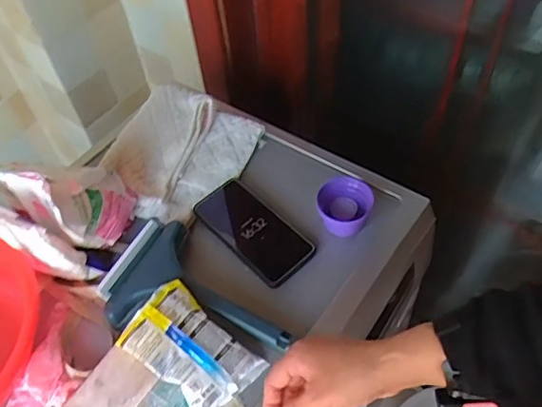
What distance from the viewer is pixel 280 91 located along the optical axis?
1.11 m

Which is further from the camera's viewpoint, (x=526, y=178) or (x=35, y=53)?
(x=526, y=178)

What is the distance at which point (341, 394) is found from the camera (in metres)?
0.43

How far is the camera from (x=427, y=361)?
40.9 cm

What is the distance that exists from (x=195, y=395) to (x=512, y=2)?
760mm

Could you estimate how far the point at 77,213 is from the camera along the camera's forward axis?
1.892ft

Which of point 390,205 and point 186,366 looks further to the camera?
point 390,205

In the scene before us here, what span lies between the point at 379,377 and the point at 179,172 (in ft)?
1.37

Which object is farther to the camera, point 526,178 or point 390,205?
point 526,178

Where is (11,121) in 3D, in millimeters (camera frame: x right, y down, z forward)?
(-583, -185, 1190)

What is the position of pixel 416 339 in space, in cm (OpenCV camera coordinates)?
(11.3, 10.6, 41.4)

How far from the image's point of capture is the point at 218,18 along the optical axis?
2.760ft

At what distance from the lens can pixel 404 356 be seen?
413 millimetres

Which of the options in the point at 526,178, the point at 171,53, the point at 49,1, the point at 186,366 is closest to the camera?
the point at 186,366

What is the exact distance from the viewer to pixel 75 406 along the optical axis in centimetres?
55.3

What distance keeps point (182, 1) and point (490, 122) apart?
74.5 cm

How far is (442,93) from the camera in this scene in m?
1.14

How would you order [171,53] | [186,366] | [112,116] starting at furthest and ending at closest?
1. [112,116]
2. [171,53]
3. [186,366]

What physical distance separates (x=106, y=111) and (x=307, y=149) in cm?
52.3

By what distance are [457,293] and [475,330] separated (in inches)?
48.10

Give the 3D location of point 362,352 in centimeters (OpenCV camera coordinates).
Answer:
(7.5, 12.1, 43.2)

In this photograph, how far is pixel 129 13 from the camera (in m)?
1.00

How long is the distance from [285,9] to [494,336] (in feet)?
2.20
